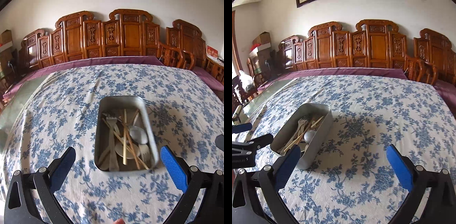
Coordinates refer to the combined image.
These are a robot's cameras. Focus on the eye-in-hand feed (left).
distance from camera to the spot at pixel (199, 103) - 34.8 cm.
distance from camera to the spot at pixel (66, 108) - 36.2 cm.
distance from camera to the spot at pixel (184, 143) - 23.6 cm.
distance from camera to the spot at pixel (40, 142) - 26.4 cm.
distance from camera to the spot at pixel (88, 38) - 103.5 cm.
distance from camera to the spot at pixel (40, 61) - 114.9 cm.
